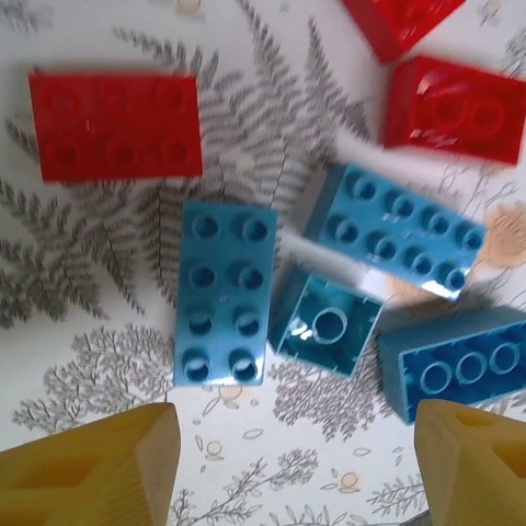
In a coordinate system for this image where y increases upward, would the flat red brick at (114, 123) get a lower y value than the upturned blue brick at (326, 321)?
no
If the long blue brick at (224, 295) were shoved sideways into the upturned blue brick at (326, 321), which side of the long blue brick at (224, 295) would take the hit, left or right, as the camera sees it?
right
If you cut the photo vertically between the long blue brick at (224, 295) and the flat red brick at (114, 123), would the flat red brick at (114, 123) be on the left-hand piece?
yes
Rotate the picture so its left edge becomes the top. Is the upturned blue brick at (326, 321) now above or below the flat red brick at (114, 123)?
below
